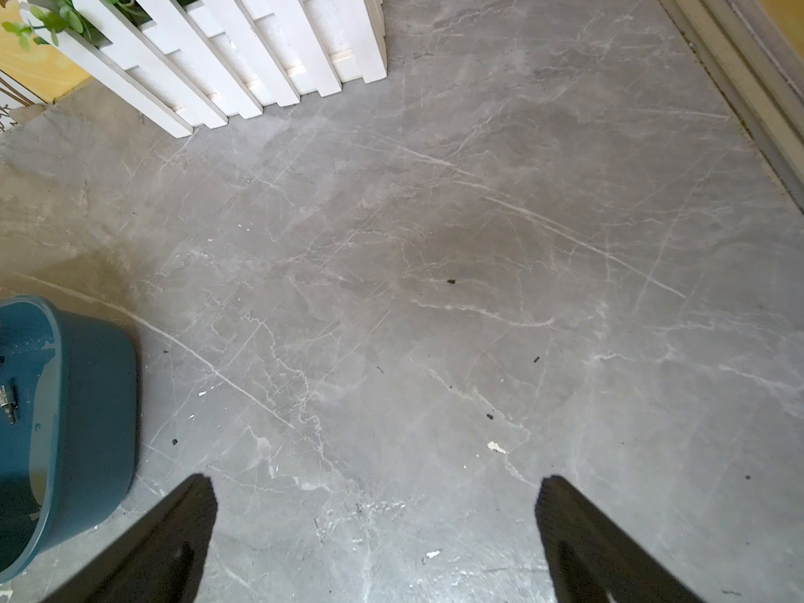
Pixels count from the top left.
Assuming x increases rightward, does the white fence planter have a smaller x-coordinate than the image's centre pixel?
yes
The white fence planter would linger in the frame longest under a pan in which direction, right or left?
left
